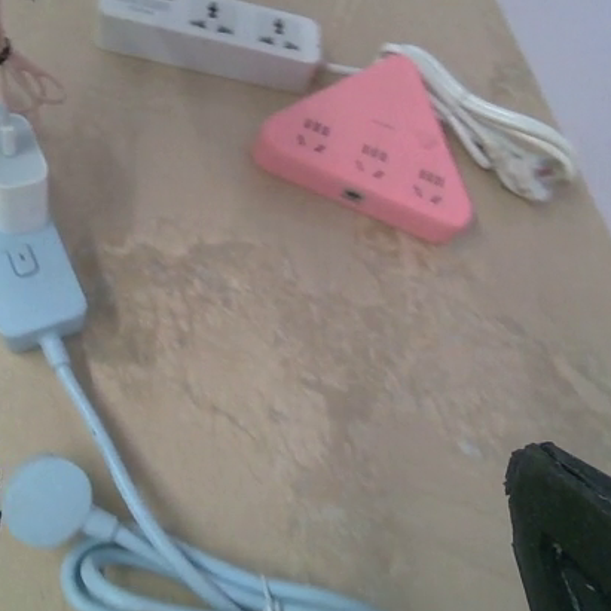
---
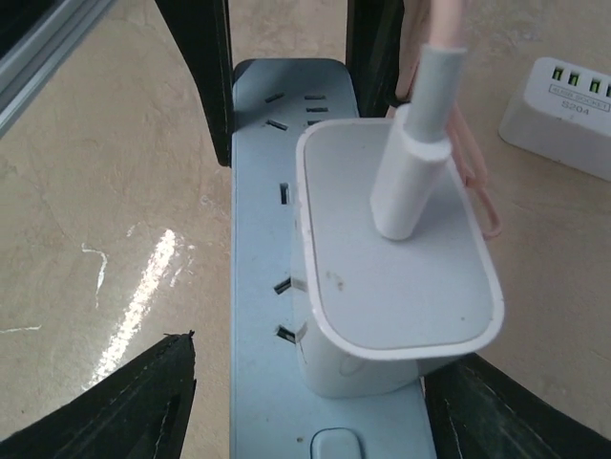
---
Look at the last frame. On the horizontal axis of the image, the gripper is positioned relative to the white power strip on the left.
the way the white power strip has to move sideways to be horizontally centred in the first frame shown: right.
